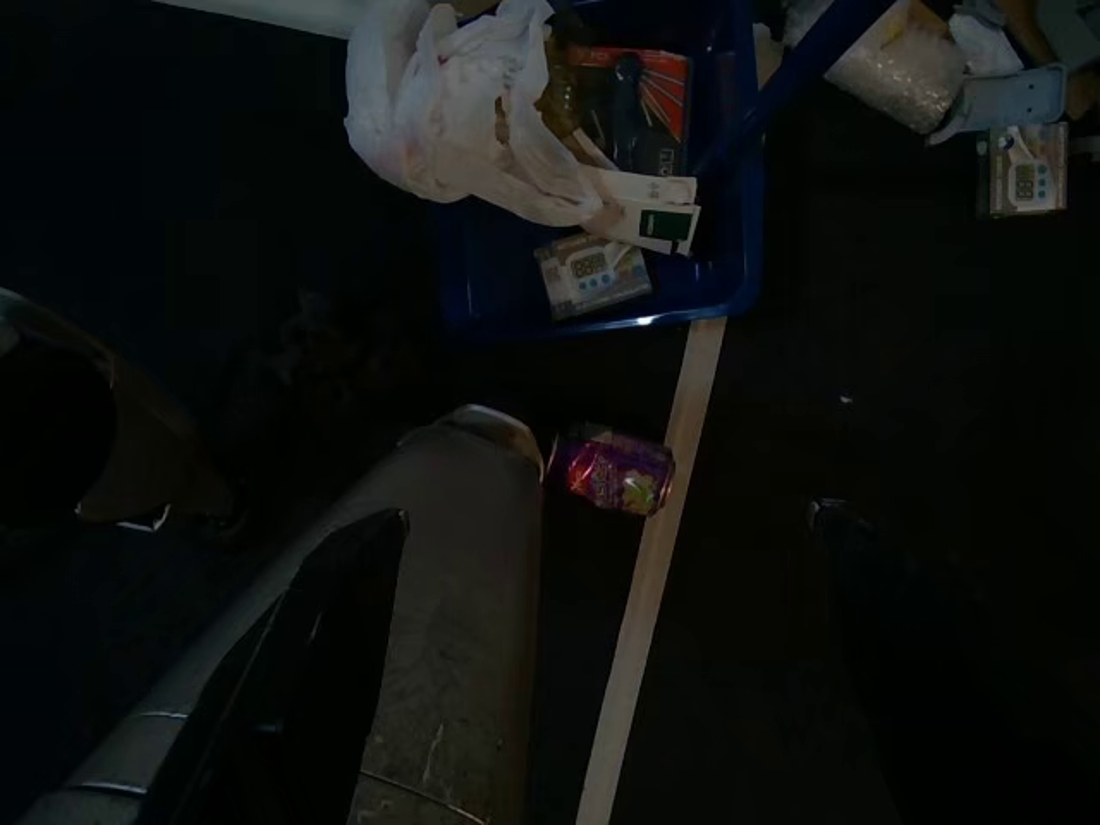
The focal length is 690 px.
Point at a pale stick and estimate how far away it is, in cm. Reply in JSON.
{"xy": [662, 535], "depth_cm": 63.5}
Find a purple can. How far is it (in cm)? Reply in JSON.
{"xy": [611, 473], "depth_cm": 57.9}
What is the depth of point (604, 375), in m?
0.627
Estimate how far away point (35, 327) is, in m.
0.313
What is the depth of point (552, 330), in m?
0.581
